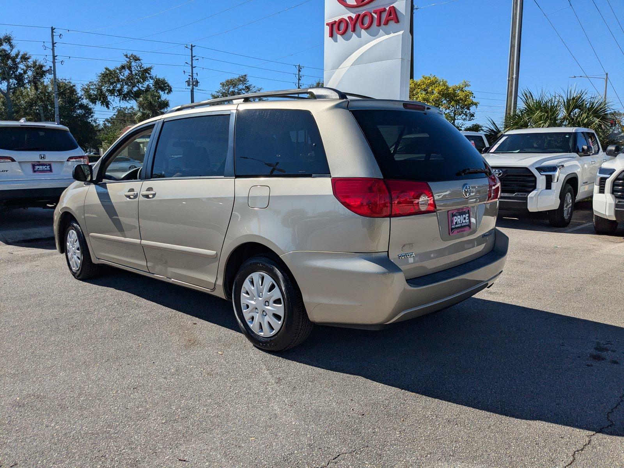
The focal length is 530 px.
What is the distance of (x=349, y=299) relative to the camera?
3.30 m

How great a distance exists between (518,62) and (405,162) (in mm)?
16532

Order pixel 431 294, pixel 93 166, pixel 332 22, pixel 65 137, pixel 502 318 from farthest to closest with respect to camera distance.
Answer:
pixel 332 22 → pixel 65 137 → pixel 93 166 → pixel 502 318 → pixel 431 294

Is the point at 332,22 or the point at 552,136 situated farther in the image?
the point at 332,22

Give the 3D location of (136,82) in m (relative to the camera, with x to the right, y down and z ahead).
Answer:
(-16.46, -14.19, 50.06)

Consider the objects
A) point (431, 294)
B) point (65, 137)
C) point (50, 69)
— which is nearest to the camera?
point (431, 294)

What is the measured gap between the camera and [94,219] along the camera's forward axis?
213 inches

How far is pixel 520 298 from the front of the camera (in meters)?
5.18

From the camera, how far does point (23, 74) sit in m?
49.0

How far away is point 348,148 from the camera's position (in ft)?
11.0

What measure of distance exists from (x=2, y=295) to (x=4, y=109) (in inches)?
1981

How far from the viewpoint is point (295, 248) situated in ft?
11.3

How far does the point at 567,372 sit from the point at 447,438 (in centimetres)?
123

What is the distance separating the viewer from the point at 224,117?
4172 mm

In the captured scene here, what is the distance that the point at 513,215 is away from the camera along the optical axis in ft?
37.5

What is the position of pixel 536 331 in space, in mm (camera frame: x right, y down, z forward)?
(1796, 783, 4273)

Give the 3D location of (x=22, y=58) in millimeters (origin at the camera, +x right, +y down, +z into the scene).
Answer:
(-26272, -15962, 48438)

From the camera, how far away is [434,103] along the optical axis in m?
34.3

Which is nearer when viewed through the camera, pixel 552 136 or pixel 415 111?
pixel 415 111

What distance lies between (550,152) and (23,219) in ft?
35.4

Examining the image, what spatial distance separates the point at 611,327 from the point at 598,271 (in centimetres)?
211

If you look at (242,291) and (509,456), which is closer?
(509,456)

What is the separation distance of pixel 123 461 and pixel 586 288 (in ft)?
15.7
